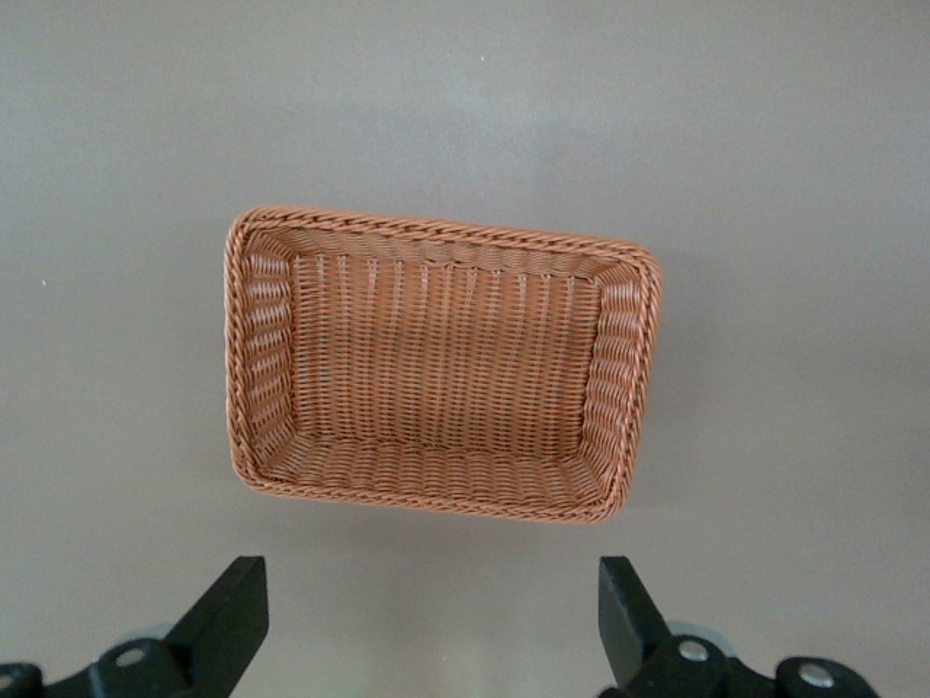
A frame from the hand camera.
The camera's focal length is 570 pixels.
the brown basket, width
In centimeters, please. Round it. 24 cm
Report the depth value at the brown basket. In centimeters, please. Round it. 52 cm
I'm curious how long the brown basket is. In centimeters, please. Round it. 34 cm
